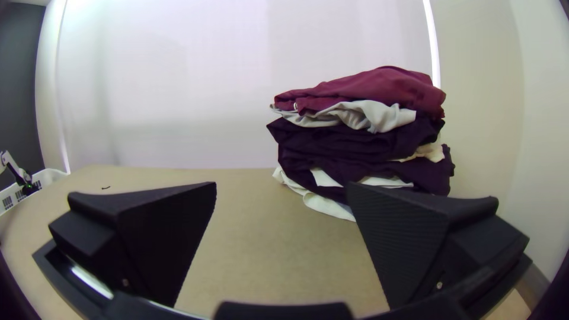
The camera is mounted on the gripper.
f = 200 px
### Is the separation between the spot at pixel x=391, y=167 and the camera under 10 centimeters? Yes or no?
no

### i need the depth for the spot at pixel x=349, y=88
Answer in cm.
30.9 centimeters

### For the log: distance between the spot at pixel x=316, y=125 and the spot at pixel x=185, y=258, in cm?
30.6 centimeters

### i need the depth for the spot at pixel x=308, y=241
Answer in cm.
26.5 centimeters

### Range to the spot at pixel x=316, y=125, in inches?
13.7 inches

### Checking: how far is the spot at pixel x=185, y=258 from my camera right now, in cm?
6.6 centimeters

